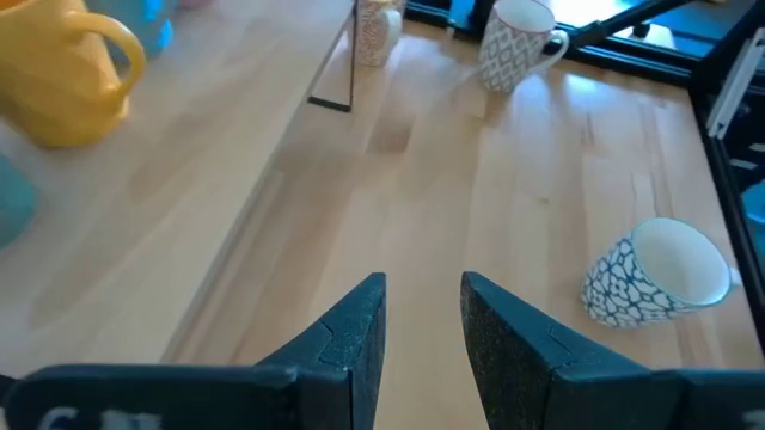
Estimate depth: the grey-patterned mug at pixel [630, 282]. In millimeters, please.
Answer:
roughly 335 millimeters
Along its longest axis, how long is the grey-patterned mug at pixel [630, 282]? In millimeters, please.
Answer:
roughly 118 millimeters
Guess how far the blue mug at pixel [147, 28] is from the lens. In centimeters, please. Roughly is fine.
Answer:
roughly 30 centimeters
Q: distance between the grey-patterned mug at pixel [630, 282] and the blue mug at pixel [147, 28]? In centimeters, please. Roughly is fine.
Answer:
roughly 45 centimeters
